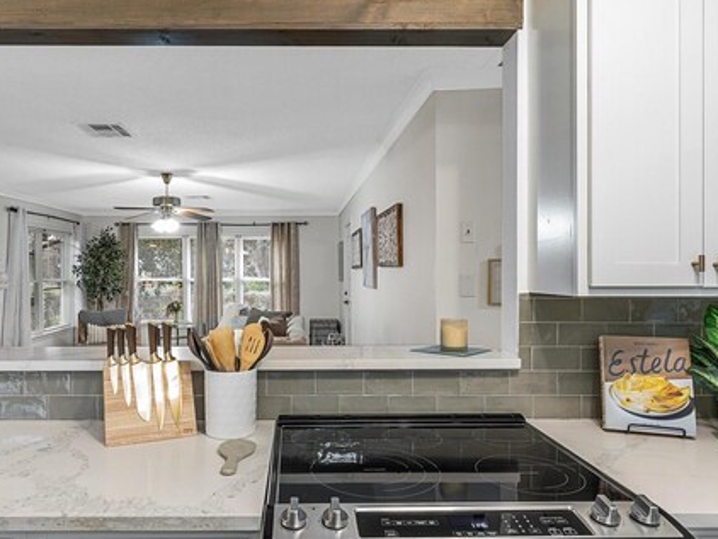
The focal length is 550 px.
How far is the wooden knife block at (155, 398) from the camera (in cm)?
140.1
